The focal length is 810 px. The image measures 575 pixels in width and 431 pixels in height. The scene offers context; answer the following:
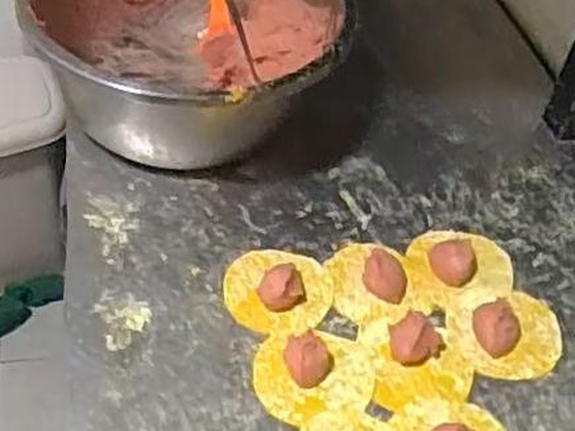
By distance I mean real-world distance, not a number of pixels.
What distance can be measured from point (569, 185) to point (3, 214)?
3.308 feet

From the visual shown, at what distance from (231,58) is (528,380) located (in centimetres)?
38.5

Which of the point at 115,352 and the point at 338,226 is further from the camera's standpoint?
the point at 338,226

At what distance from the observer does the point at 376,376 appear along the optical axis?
59.6 centimetres

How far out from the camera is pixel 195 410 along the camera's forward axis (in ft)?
1.84

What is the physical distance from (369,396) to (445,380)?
57 mm

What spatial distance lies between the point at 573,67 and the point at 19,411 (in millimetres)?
1009

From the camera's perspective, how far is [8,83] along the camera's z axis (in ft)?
4.40

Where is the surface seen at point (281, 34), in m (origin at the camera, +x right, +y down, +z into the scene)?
(-0.006, -0.167, 0.737)

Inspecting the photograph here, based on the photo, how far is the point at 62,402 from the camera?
4.316 ft

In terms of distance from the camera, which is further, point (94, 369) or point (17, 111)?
point (17, 111)

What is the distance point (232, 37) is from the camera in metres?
0.77

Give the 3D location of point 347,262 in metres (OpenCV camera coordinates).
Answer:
(0.046, 0.036, 0.657)

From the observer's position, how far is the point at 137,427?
0.55 meters

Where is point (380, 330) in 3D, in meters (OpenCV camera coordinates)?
(0.067, 0.083, 0.619)

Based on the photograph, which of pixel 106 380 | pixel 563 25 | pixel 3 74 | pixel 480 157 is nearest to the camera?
pixel 106 380

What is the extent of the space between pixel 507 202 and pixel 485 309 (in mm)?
123

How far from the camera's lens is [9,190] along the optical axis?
4.490ft

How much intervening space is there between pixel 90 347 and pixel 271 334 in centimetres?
13.2

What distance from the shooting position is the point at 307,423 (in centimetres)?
56.3

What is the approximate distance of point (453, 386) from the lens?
23.50 inches

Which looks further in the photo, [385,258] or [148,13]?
[148,13]

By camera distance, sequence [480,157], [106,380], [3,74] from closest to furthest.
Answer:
[106,380] < [480,157] < [3,74]
